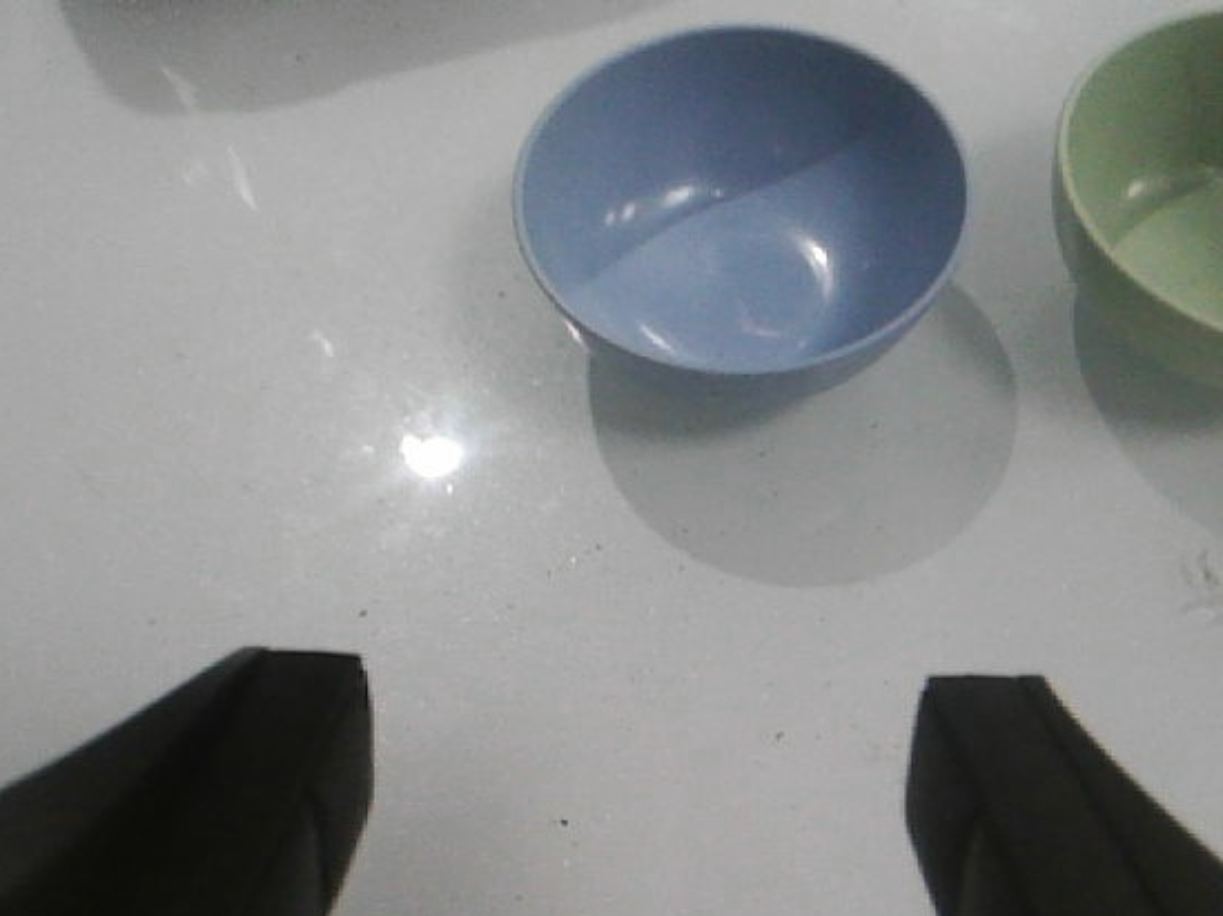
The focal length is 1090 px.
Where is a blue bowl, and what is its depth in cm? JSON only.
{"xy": [738, 199], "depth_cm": 38.0}
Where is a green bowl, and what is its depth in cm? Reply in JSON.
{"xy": [1210, 168], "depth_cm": 36.3}
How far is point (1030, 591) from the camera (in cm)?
31.7
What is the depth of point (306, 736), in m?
0.094
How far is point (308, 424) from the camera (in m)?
0.355
